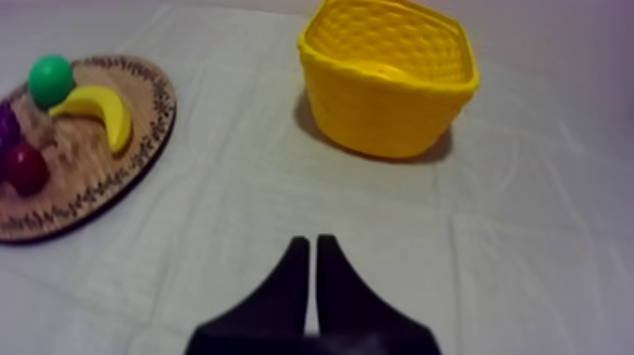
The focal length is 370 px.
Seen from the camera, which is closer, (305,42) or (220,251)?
(220,251)

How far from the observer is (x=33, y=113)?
35.5 centimetres

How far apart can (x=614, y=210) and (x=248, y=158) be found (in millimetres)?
461

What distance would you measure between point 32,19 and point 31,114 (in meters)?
0.399

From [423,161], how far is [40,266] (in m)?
0.389

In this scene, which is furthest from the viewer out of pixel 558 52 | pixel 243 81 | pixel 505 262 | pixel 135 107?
pixel 558 52

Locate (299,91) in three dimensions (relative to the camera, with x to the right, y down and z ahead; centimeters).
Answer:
(-3.4, -10.7, 43.8)

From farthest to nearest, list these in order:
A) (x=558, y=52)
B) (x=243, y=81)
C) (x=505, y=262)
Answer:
(x=558, y=52) > (x=243, y=81) > (x=505, y=262)

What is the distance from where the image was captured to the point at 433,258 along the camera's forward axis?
30.0cm

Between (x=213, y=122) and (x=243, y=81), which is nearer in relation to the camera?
(x=213, y=122)

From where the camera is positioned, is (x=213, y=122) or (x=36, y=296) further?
(x=213, y=122)

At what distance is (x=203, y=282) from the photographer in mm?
261

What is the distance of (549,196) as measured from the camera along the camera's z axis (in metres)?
0.373

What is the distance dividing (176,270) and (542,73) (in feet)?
2.190

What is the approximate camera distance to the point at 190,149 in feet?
1.152

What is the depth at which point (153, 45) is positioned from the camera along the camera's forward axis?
1.576 ft

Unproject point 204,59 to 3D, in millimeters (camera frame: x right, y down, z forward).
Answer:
(-170, -165, 467)

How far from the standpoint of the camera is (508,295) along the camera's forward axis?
281mm

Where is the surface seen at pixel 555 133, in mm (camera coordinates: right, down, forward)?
(338, -67, 466)

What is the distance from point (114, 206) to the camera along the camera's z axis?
29.3 centimetres

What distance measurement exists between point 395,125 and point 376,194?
6.7 cm

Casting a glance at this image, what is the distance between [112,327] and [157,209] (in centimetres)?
11.3

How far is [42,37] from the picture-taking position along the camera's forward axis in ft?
1.594
